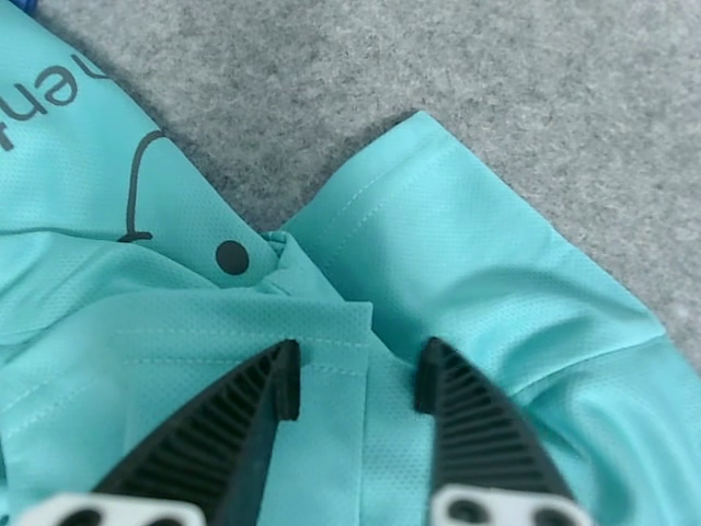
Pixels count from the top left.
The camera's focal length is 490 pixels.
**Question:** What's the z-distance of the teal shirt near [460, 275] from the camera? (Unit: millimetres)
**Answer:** About 150 millimetres.

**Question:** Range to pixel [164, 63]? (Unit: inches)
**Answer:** About 6.8 inches from the camera.

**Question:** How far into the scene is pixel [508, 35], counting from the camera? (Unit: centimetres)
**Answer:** Looks like 16.9 centimetres.

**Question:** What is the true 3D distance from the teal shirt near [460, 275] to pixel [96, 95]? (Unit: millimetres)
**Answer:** ~126 millimetres

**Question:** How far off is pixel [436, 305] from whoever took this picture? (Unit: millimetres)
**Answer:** Pixel [436, 305] sits about 146 millimetres away.

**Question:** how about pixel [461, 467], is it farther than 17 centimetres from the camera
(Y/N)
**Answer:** N

